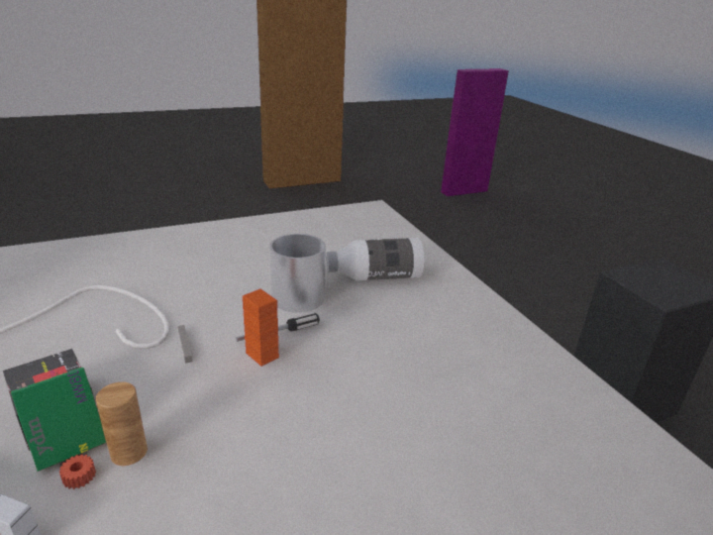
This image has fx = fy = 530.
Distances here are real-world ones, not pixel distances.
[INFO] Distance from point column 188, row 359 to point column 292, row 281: 0.158 metres
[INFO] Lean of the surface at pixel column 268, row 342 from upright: 0°
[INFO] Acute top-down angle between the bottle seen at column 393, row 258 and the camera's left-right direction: 11°
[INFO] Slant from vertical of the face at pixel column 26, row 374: 90°
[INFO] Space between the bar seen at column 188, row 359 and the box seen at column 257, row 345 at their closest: 0.059 metres
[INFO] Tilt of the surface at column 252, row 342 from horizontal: 90°
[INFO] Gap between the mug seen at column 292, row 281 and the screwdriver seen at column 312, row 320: 0.022 metres
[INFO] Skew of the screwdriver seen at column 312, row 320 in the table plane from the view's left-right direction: 29°
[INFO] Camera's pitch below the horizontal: 29°
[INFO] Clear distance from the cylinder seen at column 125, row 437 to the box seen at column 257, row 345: 0.146 metres
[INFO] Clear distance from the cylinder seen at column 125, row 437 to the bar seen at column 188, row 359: 0.113 metres
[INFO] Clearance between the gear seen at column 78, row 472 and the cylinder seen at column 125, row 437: 0.014 metres
